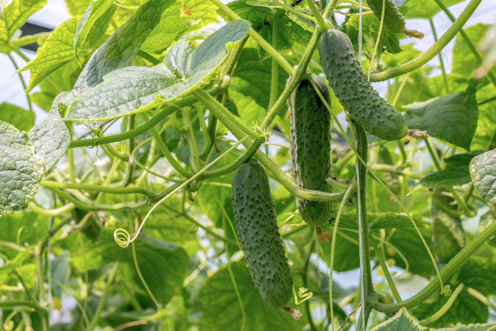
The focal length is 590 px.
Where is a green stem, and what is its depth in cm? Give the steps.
Location: (96, 188)
Edges: (39, 183), (155, 194)
Apparent size = √((155 - 39)² + (194 - 183)²) = 117 px
Actual size ≈ 11.1 cm
Depth = focal length · actual size / apparent size = 590 · 11.1 / 117 = 56.0 cm
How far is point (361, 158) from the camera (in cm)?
41.4
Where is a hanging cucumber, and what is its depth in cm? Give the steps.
Location: (261, 235)
Edges: (243, 165), (279, 307)
Apparent size = √((279 - 243)² + (307 - 165)²) = 146 px
Actual size ≈ 10.6 cm
Depth = focal length · actual size / apparent size = 590 · 10.6 / 146 = 42.8 cm
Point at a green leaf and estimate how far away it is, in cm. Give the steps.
Location: (155, 81)
Edges: (64, 119), (247, 31)
Apparent size = √((247 - 64)² + (119 - 31)²) = 203 px
Actual size ≈ 13.0 cm
Depth = focal length · actual size / apparent size = 590 · 13.0 / 203 = 37.8 cm
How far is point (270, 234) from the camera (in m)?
0.423
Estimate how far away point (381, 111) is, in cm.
38.1
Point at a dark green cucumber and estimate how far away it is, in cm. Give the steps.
Location: (310, 146)
Edges: (312, 75), (313, 225)
Apparent size = √((313 - 312)² + (225 - 75)²) = 150 px
Actual size ≈ 11.3 cm
Depth = focal length · actual size / apparent size = 590 · 11.3 / 150 = 44.4 cm
